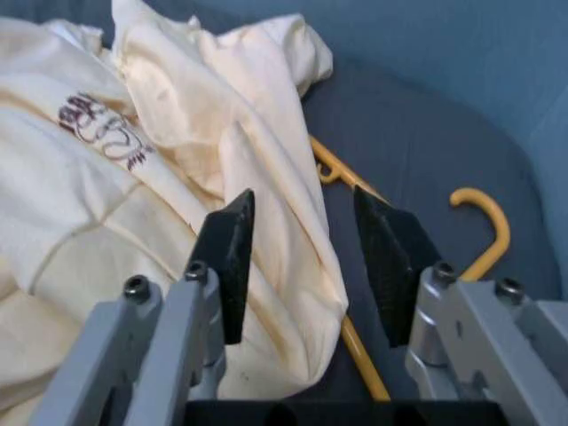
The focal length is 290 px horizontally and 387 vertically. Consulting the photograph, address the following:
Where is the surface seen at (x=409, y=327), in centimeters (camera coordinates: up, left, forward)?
(-3.0, -4.6, 10.3)

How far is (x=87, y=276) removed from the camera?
0.145 m

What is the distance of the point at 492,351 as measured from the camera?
6.5 centimetres

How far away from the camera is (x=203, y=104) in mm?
247

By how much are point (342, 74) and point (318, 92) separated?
56 mm

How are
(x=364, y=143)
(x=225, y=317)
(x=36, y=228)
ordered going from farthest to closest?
(x=364, y=143)
(x=36, y=228)
(x=225, y=317)

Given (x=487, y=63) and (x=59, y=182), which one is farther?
(x=487, y=63)

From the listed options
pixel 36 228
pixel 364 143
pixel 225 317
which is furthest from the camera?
pixel 364 143

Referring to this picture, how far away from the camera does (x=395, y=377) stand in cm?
22.0

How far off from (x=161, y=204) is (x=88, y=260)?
4.9cm

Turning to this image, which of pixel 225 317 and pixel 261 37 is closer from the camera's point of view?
pixel 225 317

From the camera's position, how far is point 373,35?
425 mm

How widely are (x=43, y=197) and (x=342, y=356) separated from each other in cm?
21.0

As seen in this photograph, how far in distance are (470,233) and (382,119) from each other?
0.145 m

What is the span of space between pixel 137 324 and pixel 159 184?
12.0 cm

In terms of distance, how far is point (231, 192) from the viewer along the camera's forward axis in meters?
0.212

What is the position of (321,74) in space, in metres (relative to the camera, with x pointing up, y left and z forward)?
(0.137, -0.052, 0.375)

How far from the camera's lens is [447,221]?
0.296 meters

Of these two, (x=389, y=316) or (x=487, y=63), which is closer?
(x=389, y=316)

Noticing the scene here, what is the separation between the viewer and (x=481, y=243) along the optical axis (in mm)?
287

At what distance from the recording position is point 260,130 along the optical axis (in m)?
0.244

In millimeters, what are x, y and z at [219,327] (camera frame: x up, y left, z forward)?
(-27, 20, 91)

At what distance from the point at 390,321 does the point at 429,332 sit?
1.9 cm
